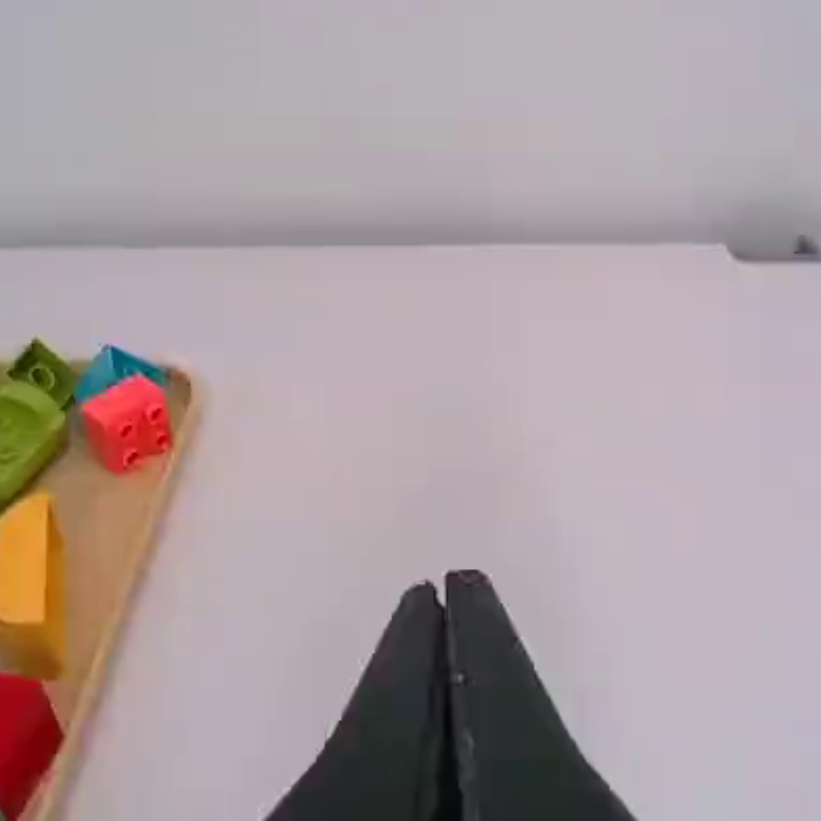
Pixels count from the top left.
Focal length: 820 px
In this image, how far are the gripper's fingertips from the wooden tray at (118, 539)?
0.286 meters
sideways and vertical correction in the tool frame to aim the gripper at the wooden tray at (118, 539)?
0.136 meters left, then 0.157 meters down
